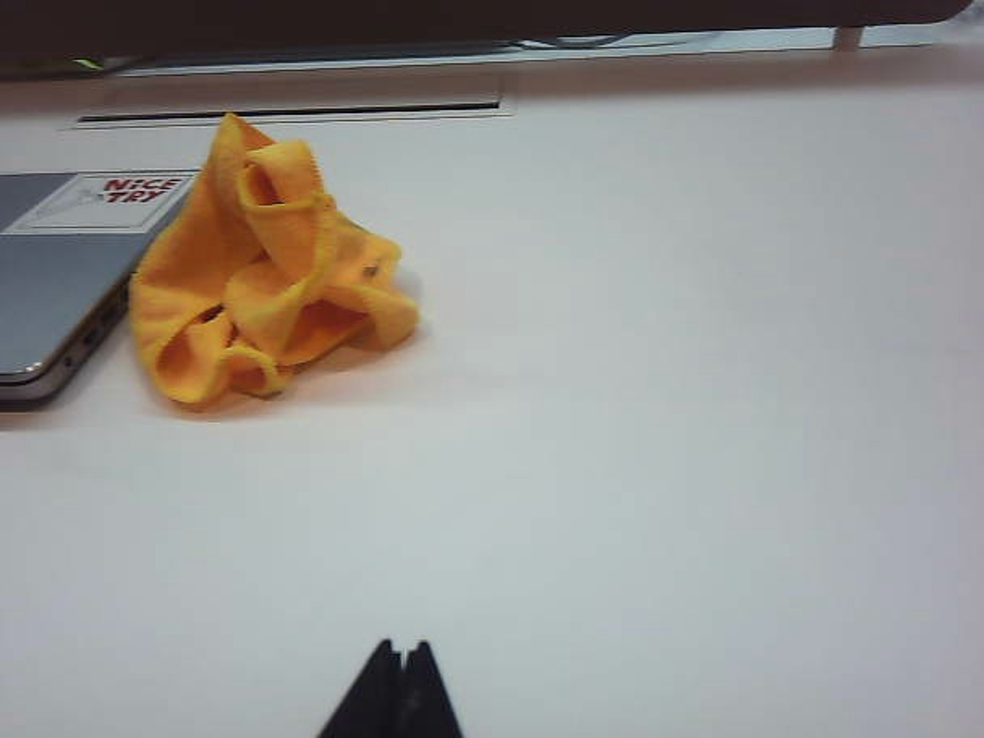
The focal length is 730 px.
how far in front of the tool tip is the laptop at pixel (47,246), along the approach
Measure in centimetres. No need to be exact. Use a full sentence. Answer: The forward offset of the laptop at pixel (47,246) from the gripper's fingertips along the gripper's axis is 33 centimetres.
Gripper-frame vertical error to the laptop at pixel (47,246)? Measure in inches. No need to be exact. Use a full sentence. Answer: The up/down offset of the laptop at pixel (47,246) from the tool axis, in the end effector's frame, is 3 inches down.
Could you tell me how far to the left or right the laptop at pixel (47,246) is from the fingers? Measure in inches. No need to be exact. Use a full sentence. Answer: I need to move sideways to line up with the laptop at pixel (47,246), and the move is 9 inches to the left.
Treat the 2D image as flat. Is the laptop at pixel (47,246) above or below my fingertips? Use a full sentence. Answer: In the 2D image, the laptop at pixel (47,246) is above the fingertips.
